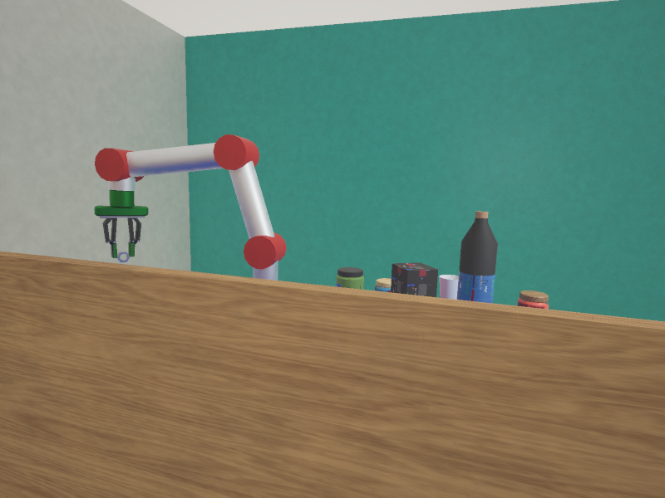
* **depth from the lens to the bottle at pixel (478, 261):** 99.2 cm
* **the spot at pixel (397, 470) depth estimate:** 33.4 cm
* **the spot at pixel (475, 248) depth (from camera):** 99.1 cm
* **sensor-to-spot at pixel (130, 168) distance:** 114.1 cm
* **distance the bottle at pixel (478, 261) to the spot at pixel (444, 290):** 20.9 cm
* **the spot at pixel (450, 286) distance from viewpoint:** 116.4 cm
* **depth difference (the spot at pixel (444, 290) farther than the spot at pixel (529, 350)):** 88.7 cm
